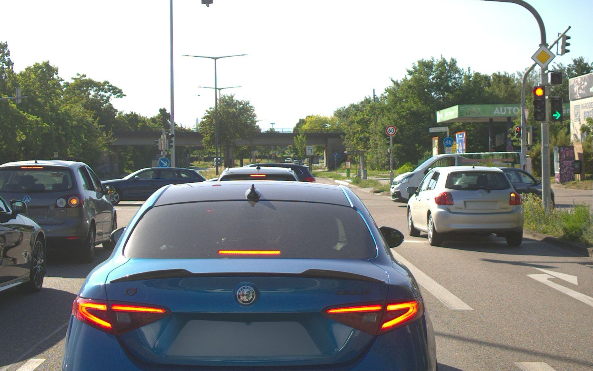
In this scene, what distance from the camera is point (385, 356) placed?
4.64m

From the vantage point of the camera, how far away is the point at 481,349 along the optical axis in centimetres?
881

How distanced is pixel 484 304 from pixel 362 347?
294 inches

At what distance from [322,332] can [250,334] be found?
1.06 ft

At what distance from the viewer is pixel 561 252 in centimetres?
1913

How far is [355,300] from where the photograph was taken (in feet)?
15.1

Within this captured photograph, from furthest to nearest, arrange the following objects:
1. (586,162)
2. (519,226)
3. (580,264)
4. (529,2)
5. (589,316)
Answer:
(586,162) > (529,2) > (519,226) > (580,264) > (589,316)

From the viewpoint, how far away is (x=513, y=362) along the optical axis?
27.2ft

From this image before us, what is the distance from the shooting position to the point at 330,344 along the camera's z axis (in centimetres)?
464

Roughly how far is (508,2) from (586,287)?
1236cm

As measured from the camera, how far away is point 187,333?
4.62 metres

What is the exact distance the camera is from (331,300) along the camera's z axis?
15.1 feet

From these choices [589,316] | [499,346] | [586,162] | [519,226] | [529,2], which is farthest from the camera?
[586,162]

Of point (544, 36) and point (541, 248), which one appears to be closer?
point (541, 248)

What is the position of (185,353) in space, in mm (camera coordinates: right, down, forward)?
(-474, 743, 4607)

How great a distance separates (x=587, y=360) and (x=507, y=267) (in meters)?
7.82

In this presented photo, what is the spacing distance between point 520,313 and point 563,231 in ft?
34.5

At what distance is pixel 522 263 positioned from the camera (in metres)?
16.8

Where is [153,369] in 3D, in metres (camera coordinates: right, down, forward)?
(-0.62, 0.82, 4.62)

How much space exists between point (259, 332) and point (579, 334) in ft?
19.5

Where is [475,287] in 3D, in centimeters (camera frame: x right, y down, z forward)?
(233, 135, 1362)

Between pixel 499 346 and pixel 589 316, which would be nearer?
pixel 499 346

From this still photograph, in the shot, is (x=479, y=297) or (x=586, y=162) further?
(x=586, y=162)
